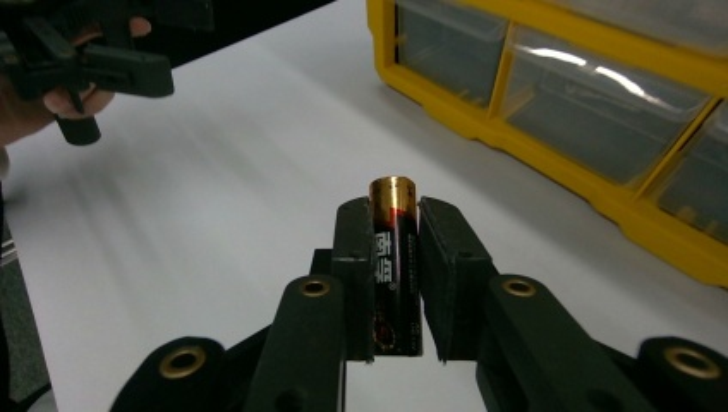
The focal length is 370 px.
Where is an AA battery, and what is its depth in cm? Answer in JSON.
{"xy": [392, 198], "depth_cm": 9.9}
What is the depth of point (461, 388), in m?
0.206
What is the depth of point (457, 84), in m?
0.325
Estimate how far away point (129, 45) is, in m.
0.270
